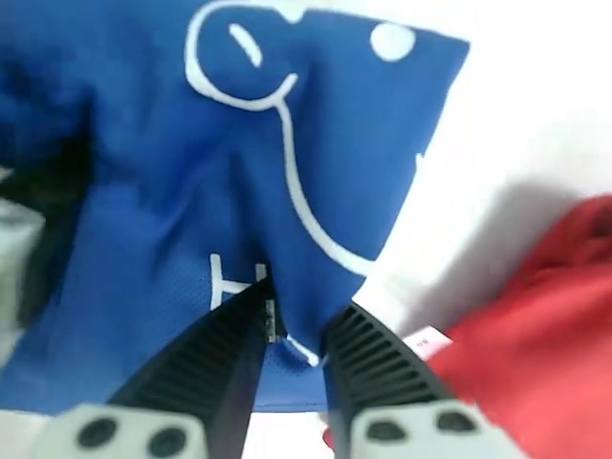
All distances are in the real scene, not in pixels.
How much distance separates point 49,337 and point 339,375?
10.5 centimetres

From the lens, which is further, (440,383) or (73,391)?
(73,391)

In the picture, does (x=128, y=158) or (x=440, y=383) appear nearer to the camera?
(x=440, y=383)

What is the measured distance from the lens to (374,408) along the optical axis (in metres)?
0.082

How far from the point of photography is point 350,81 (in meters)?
0.109

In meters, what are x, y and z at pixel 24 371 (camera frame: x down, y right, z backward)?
(0.048, -0.099, -0.146)

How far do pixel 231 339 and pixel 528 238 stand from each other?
0.369 ft

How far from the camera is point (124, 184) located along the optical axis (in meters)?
0.132

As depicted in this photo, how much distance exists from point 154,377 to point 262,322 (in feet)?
0.122

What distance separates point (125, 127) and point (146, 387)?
7.4 centimetres

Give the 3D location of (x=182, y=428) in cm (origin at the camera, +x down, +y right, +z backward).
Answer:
(3.4, -2.2, -7.3)

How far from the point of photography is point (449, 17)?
12.6cm

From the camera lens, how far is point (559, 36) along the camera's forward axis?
12.8 cm

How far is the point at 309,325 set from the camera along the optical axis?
125 mm

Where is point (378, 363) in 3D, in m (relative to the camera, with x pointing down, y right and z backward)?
(0.030, 0.014, -0.097)

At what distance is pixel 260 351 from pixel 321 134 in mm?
62

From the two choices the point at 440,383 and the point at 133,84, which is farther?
the point at 133,84

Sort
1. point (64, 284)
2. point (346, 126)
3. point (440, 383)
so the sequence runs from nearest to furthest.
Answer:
point (440, 383) < point (346, 126) < point (64, 284)

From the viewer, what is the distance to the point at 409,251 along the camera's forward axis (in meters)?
0.160

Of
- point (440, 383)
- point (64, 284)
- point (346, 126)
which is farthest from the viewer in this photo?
point (64, 284)

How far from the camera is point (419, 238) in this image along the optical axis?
157mm

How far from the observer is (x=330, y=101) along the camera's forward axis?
11.0 centimetres
